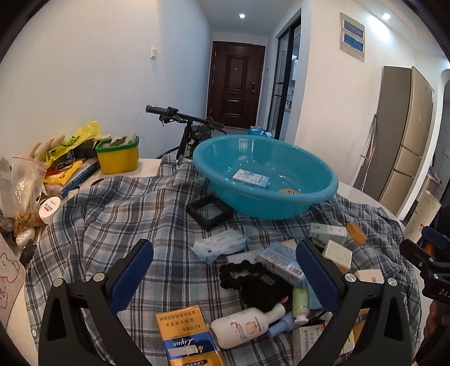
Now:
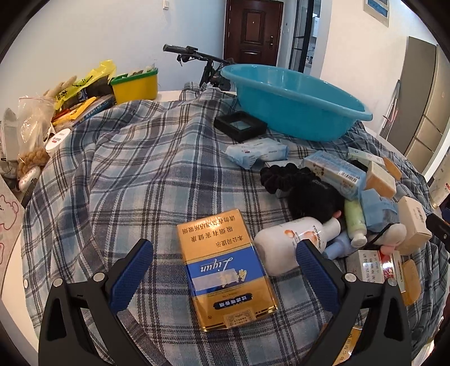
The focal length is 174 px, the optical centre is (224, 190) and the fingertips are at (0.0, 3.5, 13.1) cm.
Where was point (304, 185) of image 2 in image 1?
[251, 285]
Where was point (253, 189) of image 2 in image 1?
[215, 279]
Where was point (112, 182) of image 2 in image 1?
[103, 267]
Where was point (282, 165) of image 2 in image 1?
[238, 262]
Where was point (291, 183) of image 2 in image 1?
[241, 283]
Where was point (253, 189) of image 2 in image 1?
[215, 280]
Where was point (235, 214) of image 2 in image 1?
[196, 309]
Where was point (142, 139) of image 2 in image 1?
[124, 222]
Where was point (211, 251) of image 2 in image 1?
[179, 333]
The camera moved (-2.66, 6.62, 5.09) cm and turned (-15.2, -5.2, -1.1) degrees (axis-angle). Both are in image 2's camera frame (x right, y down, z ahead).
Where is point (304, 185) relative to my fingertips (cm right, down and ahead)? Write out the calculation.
In image 1: (251, 285)
Lens distortion: too large to triangulate
Depth by eye ≈ 15.1 cm
Right of the camera ≈ 7.5 cm
Down from the camera ≈ -0.4 cm
Offset = (right, down, depth) − fingertips = (7.5, -0.4, 15.1) − (0.0, 3.5, 13.1) = (7.5, -3.9, 2.0) cm
Would the fingertips close on that exact spot? no
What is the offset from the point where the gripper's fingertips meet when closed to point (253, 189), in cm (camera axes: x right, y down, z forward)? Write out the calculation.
In image 1: (215, 279)
Lens distortion: too large to triangulate
Depth by eye ≈ 20.0 cm
Right of the camera = (x − centre x) × depth / focal length = (253 − 224) × 20.0 / 174 = 3.3 cm
Down from the camera = (y − centre y) × depth / focal length = (189 − 190) × 20.0 / 174 = -0.1 cm
Offset = (right, down, depth) − fingertips = (3.3, -0.1, 20.0) − (0.0, 3.5, 13.1) = (3.3, -3.6, 6.9) cm
Would the fingertips close on that exact spot? no
